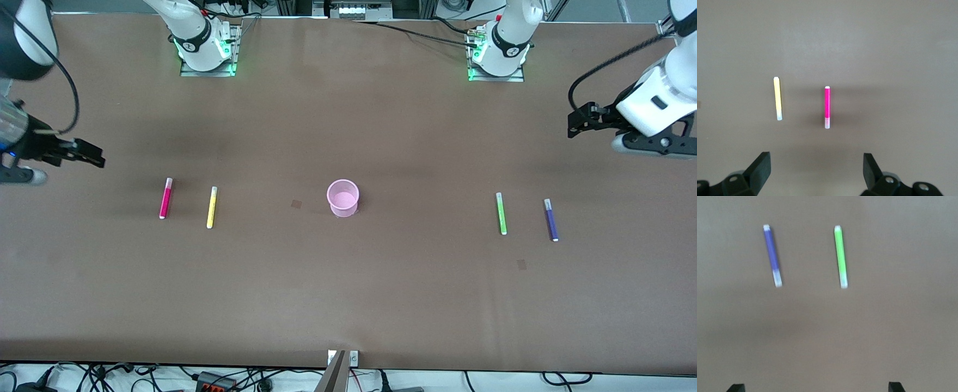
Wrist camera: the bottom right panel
how far ahead of the gripper tips is the purple pen at 773,255 along its axis
(A) 389 mm
(B) 659 mm
(A) 389 mm
What is the remaining forward travel for the fingers to reach the green pen at 841,256?
(A) 383 mm
(B) 1741 mm
(C) 180 mm
(D) 816 mm
(A) 383 mm
Quick one: is the purple pen at 773,255 leftward of the tool tip?
(A) No
(B) Yes
(B) Yes
Which side of the fingers is the green pen at 841,256 on, and how far over?
(A) left: 27 mm
(B) right: 27 mm
(B) right: 27 mm
